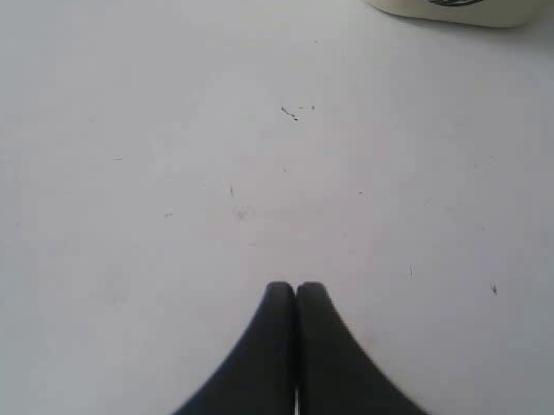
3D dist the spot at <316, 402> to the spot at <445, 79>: 0.32 meters
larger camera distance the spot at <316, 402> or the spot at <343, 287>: The spot at <343, 287>
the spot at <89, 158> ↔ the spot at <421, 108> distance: 0.21 meters
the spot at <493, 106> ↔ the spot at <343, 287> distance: 0.18 meters
